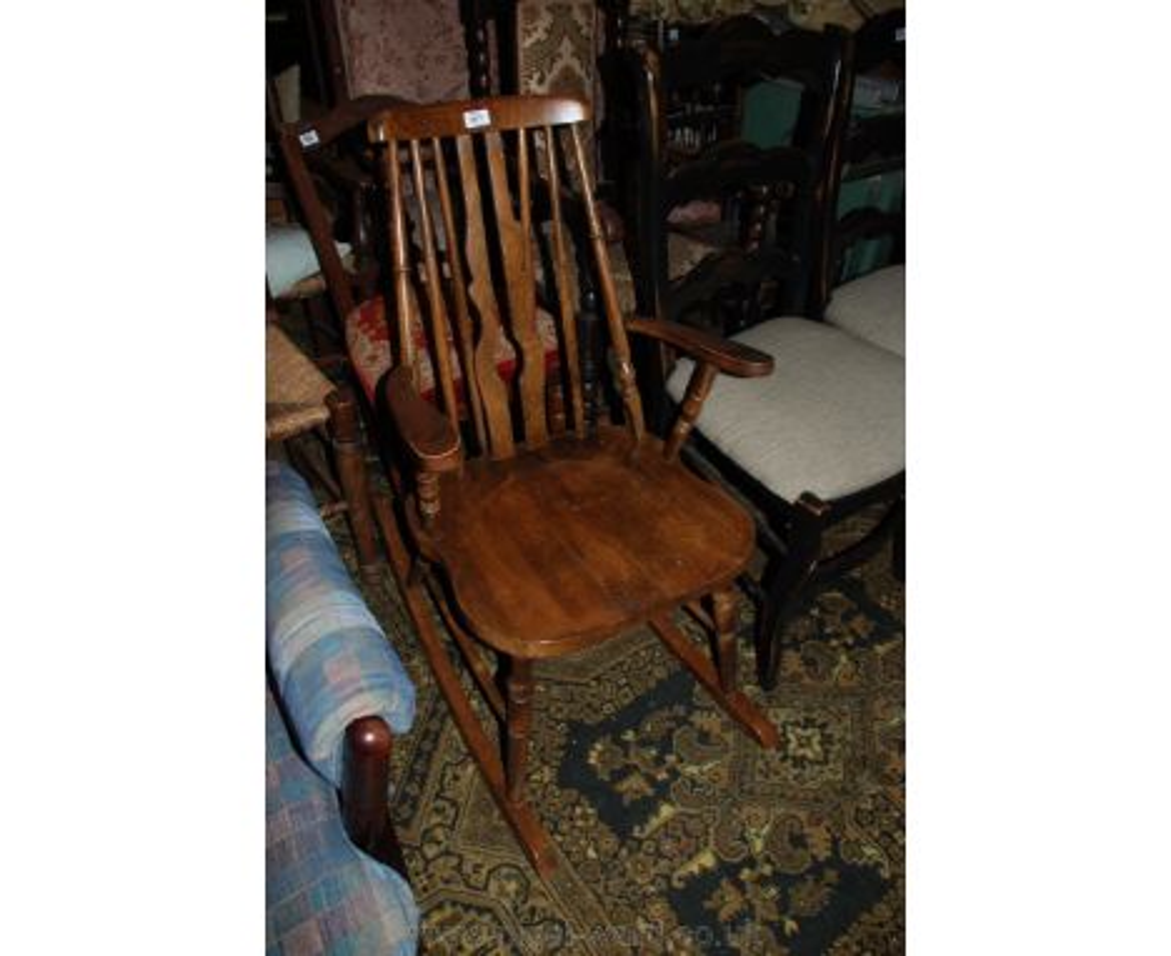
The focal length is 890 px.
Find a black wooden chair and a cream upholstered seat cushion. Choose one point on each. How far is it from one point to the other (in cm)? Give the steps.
Black wooden chair: at (819, 364), depth ≈ 162.2 cm
Cream upholstered seat cushion: at (809, 411), depth ≈ 151.3 cm
Gap across the image ≈ 10.5 cm
Depth gap = 162.2 − 151.3 = 10.9 cm
Straight-line distance = √(gap across the image² + depth gap²) = √(10.5² + 10.9²) = 15.1 cm
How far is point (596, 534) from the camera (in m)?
1.328
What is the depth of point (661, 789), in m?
1.511
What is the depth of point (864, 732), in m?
1.606
